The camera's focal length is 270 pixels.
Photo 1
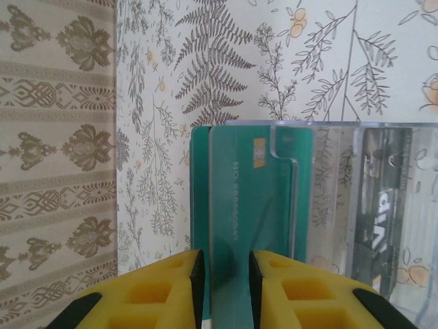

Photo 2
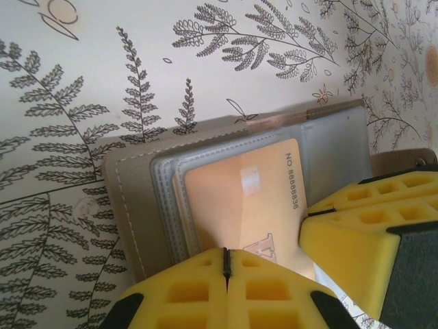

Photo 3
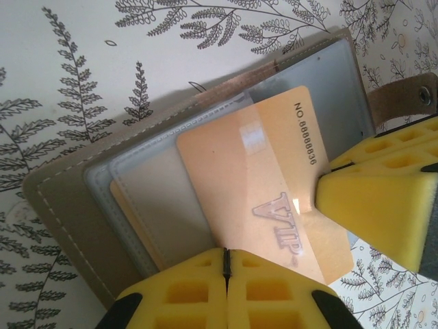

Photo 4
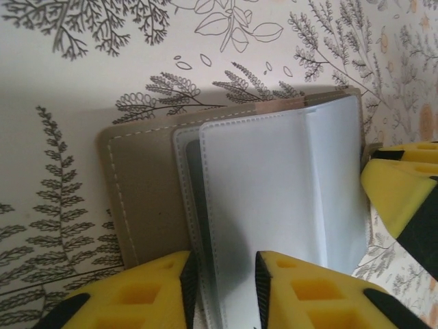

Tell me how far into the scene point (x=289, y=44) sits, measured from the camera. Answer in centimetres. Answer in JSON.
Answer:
{"answer_cm": 13.0}
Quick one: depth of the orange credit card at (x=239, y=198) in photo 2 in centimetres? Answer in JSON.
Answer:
{"answer_cm": 10.0}
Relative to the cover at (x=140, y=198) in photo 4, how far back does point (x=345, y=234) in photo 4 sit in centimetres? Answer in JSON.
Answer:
{"answer_cm": 6.2}
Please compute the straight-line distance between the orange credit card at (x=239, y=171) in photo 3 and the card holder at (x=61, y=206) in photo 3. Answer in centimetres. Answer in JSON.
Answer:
{"answer_cm": 5.6}
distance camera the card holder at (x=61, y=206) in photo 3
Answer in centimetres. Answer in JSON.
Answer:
{"answer_cm": 7.6}
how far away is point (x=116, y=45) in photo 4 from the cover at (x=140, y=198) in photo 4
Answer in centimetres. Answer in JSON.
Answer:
{"answer_cm": 4.9}
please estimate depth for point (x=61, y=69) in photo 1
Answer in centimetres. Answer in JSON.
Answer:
{"answer_cm": 34.1}
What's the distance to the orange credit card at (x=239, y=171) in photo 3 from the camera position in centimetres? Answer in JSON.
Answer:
{"answer_cm": 9.4}
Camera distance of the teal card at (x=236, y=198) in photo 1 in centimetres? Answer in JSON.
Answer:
{"answer_cm": 9.5}
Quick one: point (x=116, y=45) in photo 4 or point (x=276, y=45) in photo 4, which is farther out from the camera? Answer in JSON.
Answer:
{"answer": "point (x=276, y=45) in photo 4"}
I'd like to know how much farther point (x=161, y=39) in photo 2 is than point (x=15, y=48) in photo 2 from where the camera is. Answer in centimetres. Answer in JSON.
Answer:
{"answer_cm": 2.4}
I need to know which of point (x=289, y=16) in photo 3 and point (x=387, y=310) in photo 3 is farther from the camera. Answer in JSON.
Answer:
{"answer": "point (x=387, y=310) in photo 3"}
